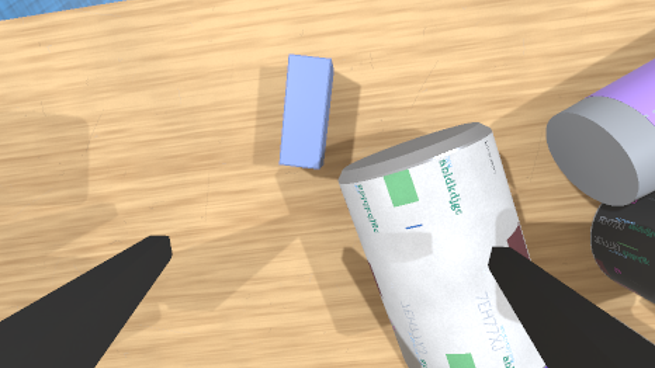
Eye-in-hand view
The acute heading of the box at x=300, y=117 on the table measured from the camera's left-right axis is 84 degrees.
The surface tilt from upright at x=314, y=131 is 89 degrees.
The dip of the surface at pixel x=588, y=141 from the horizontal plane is 90 degrees.
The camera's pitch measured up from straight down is 9 degrees.
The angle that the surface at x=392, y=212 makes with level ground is 30 degrees.
